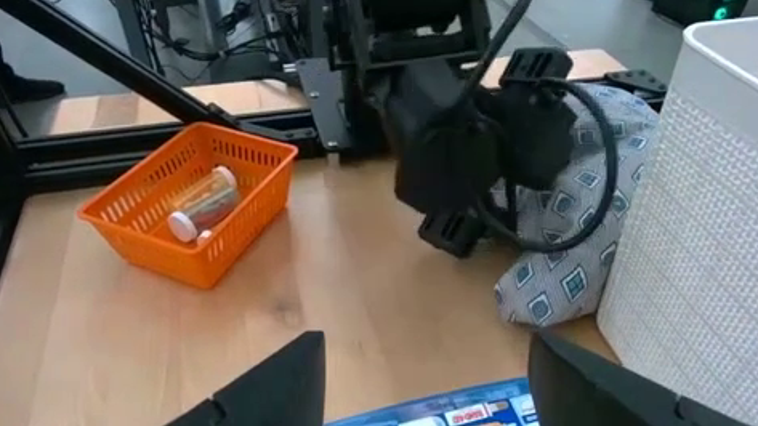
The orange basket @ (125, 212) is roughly 16 centimetres across.
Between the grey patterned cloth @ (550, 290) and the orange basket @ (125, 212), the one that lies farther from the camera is the orange basket.
